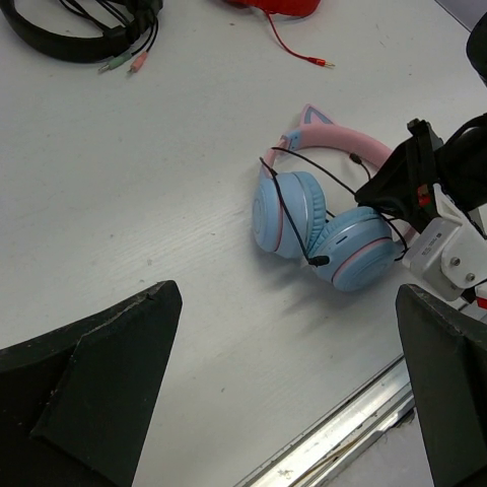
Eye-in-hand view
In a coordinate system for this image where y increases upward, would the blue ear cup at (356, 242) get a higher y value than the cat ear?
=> No
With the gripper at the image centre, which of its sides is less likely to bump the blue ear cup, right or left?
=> Left
